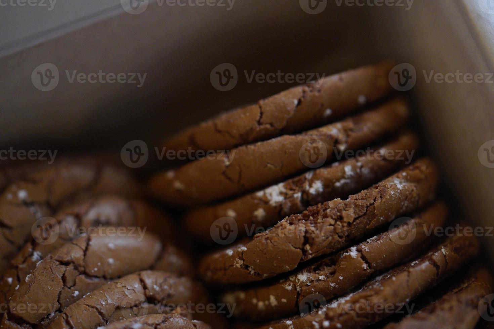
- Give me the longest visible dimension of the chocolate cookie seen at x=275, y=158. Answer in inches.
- around 2.8 in
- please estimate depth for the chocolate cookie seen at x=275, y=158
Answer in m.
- It's 0.139 m away.
